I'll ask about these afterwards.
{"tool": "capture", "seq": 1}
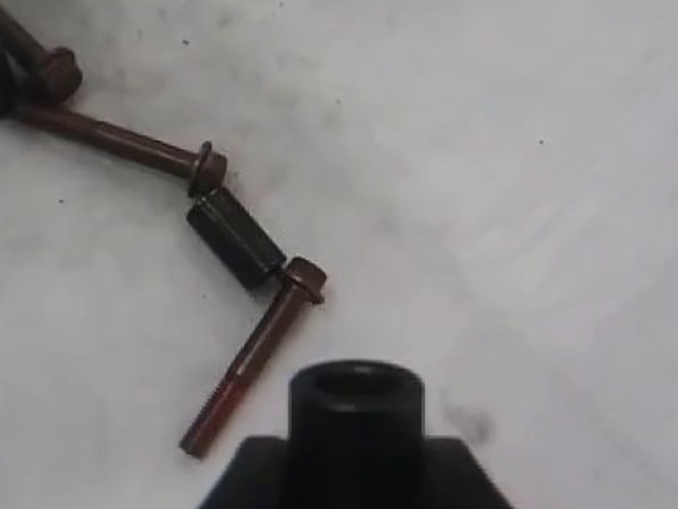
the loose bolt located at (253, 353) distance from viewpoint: 28.9 cm
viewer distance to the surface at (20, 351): 28.0 cm
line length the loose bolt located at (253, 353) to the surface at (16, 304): 7.8 cm
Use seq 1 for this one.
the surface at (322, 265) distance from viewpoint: 30.9 cm
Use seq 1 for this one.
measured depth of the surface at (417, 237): 32.0 cm
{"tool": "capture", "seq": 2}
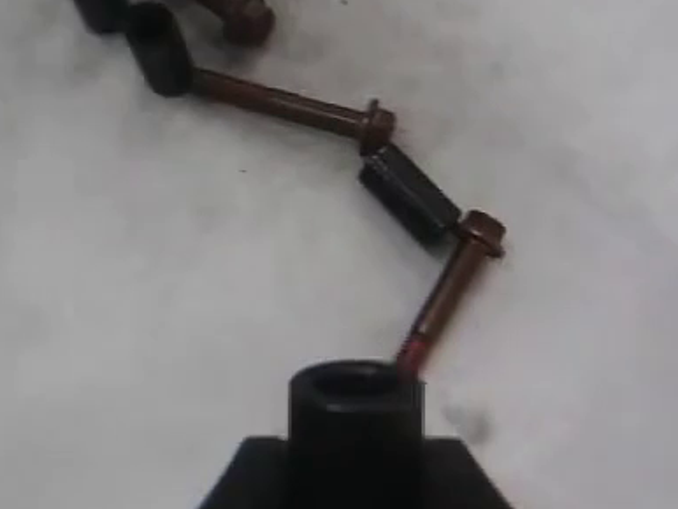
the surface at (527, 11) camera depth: 32.0 cm
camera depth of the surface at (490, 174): 30.5 cm
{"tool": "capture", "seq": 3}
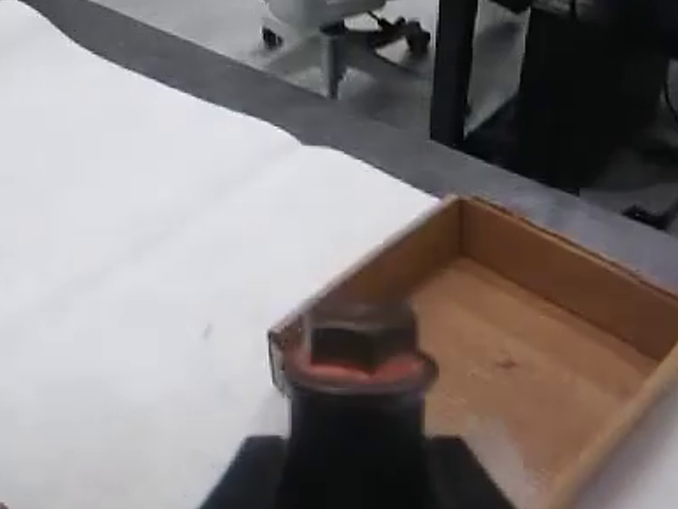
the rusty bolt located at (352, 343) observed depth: 10.6 cm
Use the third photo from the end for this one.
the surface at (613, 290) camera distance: 33.2 cm
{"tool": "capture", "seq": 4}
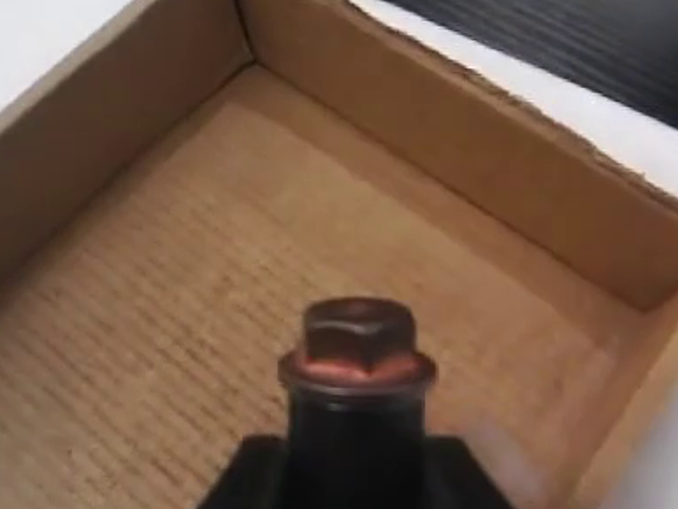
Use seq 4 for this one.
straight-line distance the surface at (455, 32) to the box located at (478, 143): 7.1 cm
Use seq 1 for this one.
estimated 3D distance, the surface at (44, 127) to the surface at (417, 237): 13.6 cm
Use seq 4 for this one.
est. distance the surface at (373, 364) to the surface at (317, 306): 1.2 cm
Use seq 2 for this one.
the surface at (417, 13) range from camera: 31.8 cm
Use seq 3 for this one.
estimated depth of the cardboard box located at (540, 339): 46.1 cm
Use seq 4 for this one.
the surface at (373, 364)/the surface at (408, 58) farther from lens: the surface at (408, 58)
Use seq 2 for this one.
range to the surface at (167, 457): 27.9 cm
